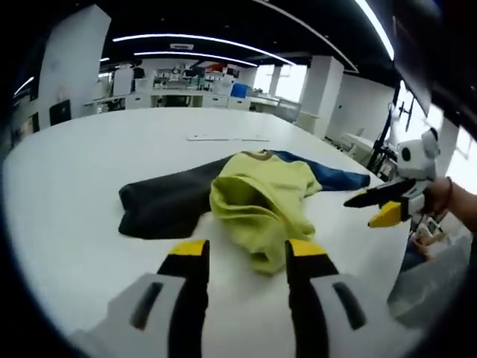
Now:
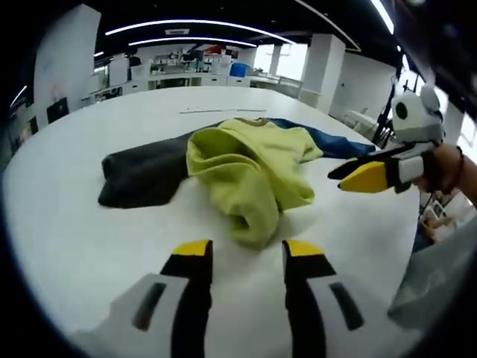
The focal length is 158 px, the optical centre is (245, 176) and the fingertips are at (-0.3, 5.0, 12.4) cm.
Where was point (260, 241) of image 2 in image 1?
[273, 269]
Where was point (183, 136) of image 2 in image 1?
[197, 168]
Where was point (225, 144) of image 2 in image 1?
[244, 189]
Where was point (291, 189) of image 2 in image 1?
[297, 229]
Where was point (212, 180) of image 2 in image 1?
[234, 222]
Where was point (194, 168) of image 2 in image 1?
[219, 212]
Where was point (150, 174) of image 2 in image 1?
[171, 208]
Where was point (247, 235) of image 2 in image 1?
[265, 267]
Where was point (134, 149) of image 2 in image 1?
[153, 181]
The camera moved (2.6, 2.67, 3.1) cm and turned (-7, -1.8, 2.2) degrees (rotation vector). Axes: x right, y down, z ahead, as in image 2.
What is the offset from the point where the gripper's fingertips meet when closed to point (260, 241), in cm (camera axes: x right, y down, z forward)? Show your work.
In image 1: (273, 269)
Lens distortion: too large to triangulate
Depth: about 13.3 cm
Right of the camera: about 1.3 cm
Down from the camera: about 5.8 cm
Offset = (right, down, depth) - fingertips = (1.3, 5.8, 13.3) - (-0.3, 5.0, 12.4) = (1.6, 0.8, 0.9) cm
Between the fingers? maybe
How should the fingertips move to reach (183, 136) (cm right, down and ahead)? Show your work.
In image 1: (197, 168)
Lens distortion: too large to triangulate
Depth: about 27.4 cm
Right of the camera: about -11.7 cm
Down from the camera: about -7.6 cm
Offset = (right, down, depth) - fingertips = (-11.7, -7.6, 27.4) - (-0.3, 5.0, 12.4) = (-11.4, -12.6, 15.0) cm
Between the fingers? no
